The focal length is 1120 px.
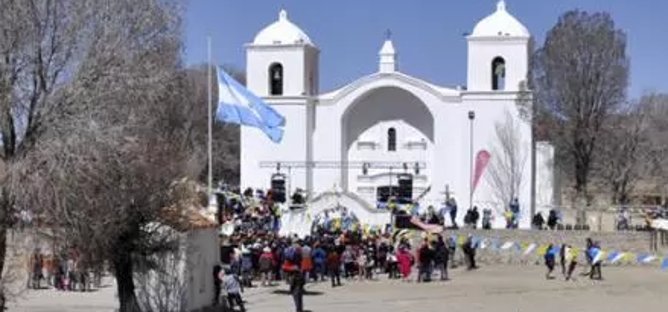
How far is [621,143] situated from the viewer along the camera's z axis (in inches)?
2631

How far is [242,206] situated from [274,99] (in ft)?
44.0

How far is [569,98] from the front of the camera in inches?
2402

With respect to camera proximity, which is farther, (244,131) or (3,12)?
(244,131)

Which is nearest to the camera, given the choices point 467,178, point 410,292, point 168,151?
point 168,151

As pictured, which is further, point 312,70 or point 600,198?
point 600,198

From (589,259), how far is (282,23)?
27.9m

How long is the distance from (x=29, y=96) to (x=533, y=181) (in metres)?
40.7

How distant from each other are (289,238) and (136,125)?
17.9 metres

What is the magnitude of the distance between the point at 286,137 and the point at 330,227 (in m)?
16.0

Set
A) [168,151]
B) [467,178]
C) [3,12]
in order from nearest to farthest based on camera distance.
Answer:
[3,12], [168,151], [467,178]

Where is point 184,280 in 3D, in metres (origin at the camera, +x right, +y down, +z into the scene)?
(-3.03, 2.55, 23.15)

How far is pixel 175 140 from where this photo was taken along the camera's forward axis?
72.0 ft

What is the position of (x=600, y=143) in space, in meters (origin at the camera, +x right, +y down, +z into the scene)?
(15.23, -0.69, 63.31)

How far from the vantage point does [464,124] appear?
54.8 m

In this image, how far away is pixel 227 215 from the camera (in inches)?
1648

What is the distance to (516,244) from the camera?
3981 cm

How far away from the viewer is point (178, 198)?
21.4 meters

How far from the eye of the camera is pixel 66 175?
15.5m

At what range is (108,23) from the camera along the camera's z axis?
16.4m

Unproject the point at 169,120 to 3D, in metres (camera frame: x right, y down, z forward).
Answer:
(-2.98, -0.64, 20.63)

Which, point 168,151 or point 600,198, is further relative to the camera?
point 600,198

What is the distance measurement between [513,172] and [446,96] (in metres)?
5.06
